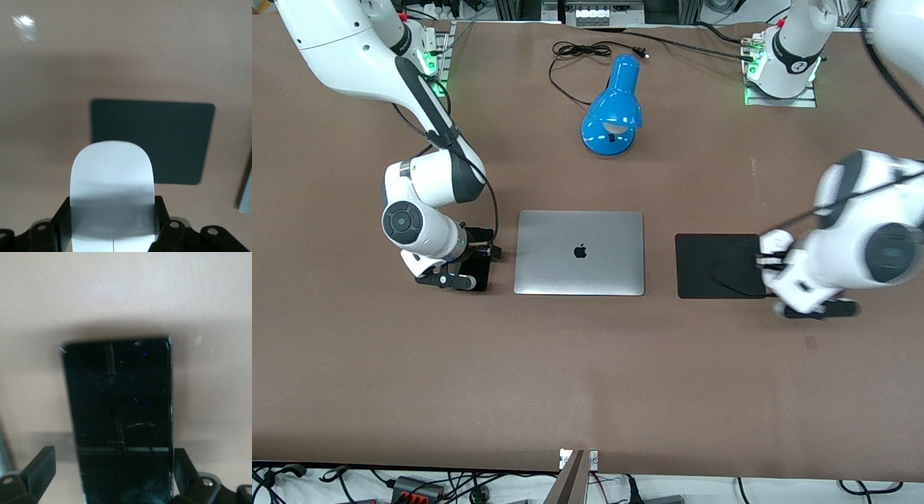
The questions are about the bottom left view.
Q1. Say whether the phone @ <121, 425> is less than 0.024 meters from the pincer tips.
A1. no

